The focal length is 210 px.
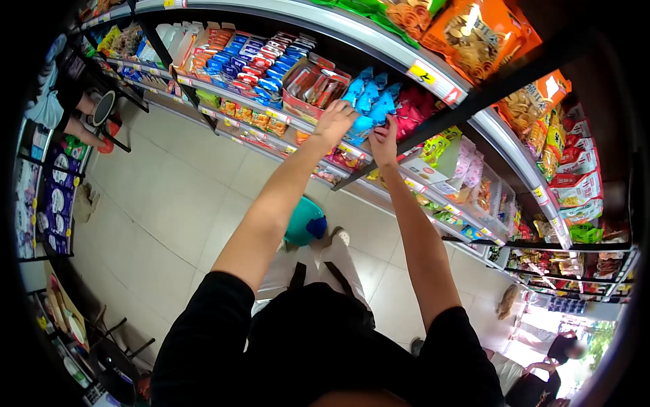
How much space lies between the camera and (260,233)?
8.76 inches

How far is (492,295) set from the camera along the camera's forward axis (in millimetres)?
1736

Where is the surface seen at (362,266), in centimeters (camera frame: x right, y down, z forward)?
(23.1, 46.9, 140.5)

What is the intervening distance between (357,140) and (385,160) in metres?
0.214

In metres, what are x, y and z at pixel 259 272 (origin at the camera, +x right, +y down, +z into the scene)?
(-0.076, 0.077, 0.204)

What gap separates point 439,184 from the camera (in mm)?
676

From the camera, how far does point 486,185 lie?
71.2cm

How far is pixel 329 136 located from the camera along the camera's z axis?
407 mm

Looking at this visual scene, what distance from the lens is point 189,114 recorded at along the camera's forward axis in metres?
1.128

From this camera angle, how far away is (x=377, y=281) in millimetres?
1409

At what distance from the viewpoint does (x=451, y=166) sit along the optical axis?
1.962ft

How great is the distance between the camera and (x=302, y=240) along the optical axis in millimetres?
1250

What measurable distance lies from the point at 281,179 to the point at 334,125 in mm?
199

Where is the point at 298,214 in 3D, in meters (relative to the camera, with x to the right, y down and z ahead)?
(-0.197, 0.088, 1.293)

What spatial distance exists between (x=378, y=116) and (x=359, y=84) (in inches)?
4.38
